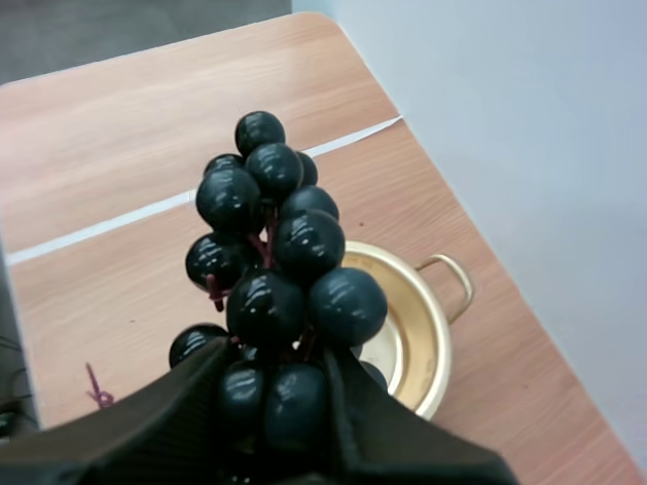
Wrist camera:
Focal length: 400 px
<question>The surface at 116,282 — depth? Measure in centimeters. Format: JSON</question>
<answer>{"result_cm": 38.4}</answer>
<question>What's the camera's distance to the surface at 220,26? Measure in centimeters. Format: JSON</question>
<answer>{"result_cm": 141.5}</answer>
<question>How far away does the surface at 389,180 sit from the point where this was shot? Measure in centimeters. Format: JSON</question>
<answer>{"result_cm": 45.8}</answer>
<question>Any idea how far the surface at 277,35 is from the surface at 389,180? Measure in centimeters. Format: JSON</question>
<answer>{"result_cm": 26.4}</answer>
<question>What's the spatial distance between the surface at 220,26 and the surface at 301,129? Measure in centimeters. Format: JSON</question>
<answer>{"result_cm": 118.3}</answer>
